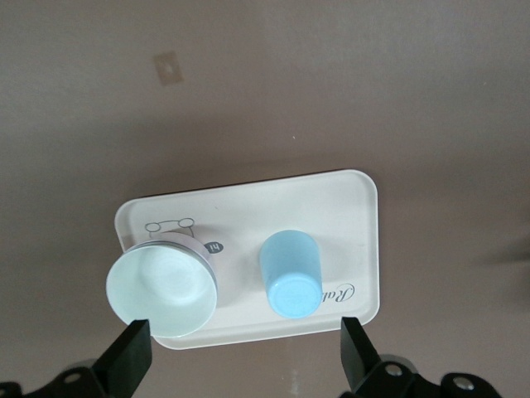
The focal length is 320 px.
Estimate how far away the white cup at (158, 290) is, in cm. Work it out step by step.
True size ≈ 12.1 cm
Endpoints: (114, 312), (211, 266)
Apparent size = √((211 - 114)² + (312 - 266)²) = 107 px
Depth = focal length × true size / apparent size = 320 × 12.1 / 107 = 36.2 cm
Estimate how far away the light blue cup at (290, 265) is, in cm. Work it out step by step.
True size ≈ 10.0 cm
Endpoints: (287, 230), (295, 318)
Apparent size = √((295 - 287)² + (318 - 230)²) = 88 px
Depth = focal length × true size / apparent size = 320 × 10.0 / 88 = 36.4 cm
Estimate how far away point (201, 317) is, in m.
0.37
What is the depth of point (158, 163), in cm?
35.7
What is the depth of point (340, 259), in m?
0.41
